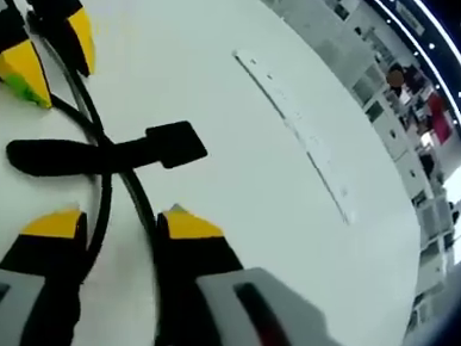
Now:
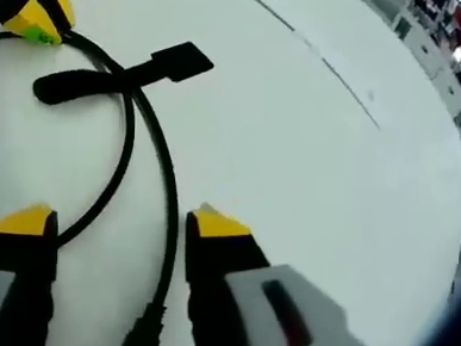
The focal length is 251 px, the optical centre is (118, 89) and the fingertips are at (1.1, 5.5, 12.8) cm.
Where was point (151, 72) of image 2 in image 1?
[144, 152]
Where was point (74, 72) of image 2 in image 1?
[57, 141]
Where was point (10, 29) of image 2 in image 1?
out of view
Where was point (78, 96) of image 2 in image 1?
[59, 172]
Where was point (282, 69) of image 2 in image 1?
[271, 162]
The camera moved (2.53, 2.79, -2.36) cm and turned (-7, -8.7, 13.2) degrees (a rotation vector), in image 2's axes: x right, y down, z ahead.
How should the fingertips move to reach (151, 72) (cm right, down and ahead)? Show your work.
Match in image 1: (144, 152)
Lens distortion: small
Without the rotation = (144, 152) rotated by (7, 8.7, -13.2) degrees = (193, 110)
Disparity in x = 193 - 151 = 42 px
Pixels from centre = 193 - 118 = 75 px
Depth = (focal length · move right - pixels from centre · move ahead) / disparity = (251 · 2.53 - 75 · (-2.36)) / 42 = (635.03 - (-177)) / 42 = 812.03 / 42 = 19.3 cm
Right of the camera = (x - centre x) · depth / focal length = (151 - 118) · 19.3 / 251 = 2.5 cm
Down from the camera = (y - centre y) · depth / focal length = (72 - 89) · 19.3 / 251 = -1.3 cm
From the fingertips = (right, down, depth) - fingertips = (2.5, -1.3, 19.3) - (1.1, 5.5, 12.8) = (1.4, -6.8, 6.5) cm
Between the fingers? no
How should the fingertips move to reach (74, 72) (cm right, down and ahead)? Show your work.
Match in image 1: (57, 141)
Lens distortion: small
Without the rotation = (57, 141) rotated by (7, 8.7, -13.2) degrees = (106, 117)
Disparity in y = 117 - 72 = 45 px
Pixels from centre = 117 - 89 = 28 px
Depth = (focal length · move down - pixels from centre · move ahead) / disparity = (251 · 2.79 - 28 · (-2.36)) / 45 = (700.29 - (-66.08)) / 45 = 766.37 / 45 = 17.0 cm
Right of the camera = (x - centre x) · depth / focal length = (74 - 118) · 17.0 / 251 = -3.0 cm
Down from the camera = (y - centre y) · depth / focal length = (72 - 89) · 17.0 / 251 = -1.2 cm
From the fingertips = (right, down, depth) - fingertips = (-3.0, -1.2, 17.0) - (1.1, 5.5, 12.8) = (-4.1, -6.7, 4.2) cm
Between the fingers? no
